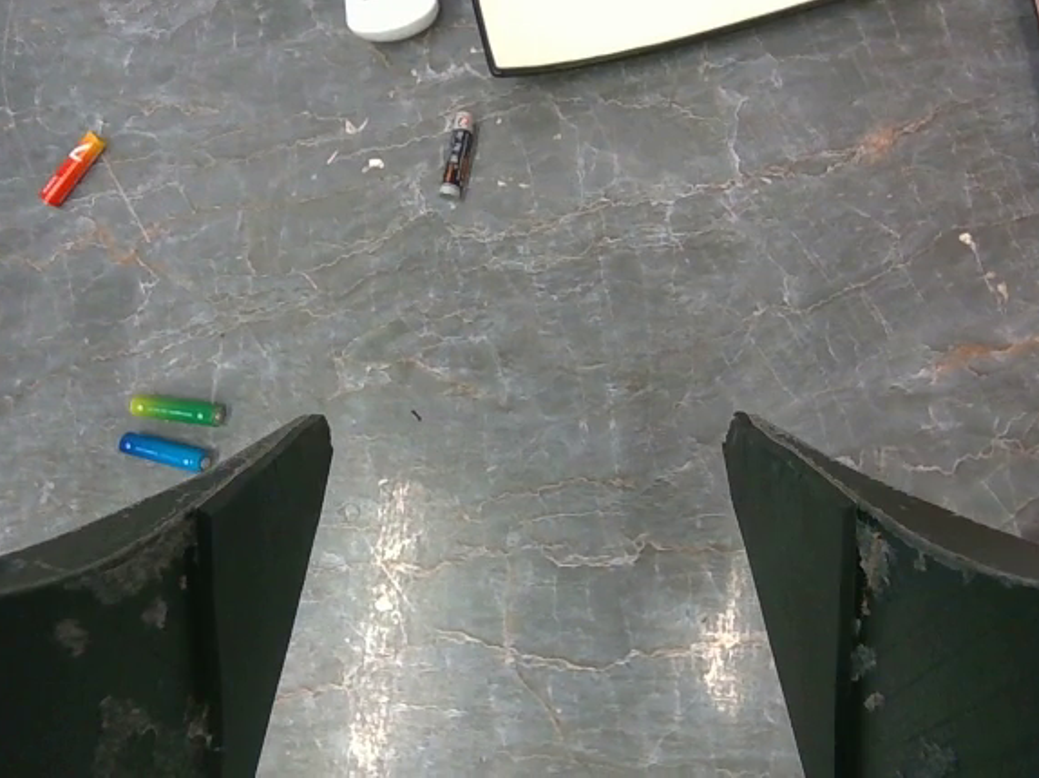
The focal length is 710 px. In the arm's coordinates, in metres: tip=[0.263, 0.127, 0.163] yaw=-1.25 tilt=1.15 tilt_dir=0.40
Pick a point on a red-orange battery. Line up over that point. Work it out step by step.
Red-orange battery: at (89, 149)
Spot straight below the gripper: (588, 483)
Gap right in the image ≈ -0.250 m
Gap up in the image ≈ 0.174 m
Image right, in the arm's axes = (cos(yaw), sin(yaw)) = (cos(-1.25), sin(-1.25)) = (0.315, -0.949)
Image up, in the arm's axes = (-sin(yaw), cos(yaw)) = (0.949, 0.315)
Move = gap right × image right + gap up × image up = -0.250 × (0.315, -0.949) + 0.174 × (0.949, 0.315) = (0.086, 0.292) m
New position = tip + move = (0.263, 0.127) + (0.086, 0.292) = (0.349, 0.419) m
Distance to move = √(0.086² + 0.292²) = 0.304 m
Lined up before the move (within 0.02 m)? 0.304 ≥ 0.02, so no
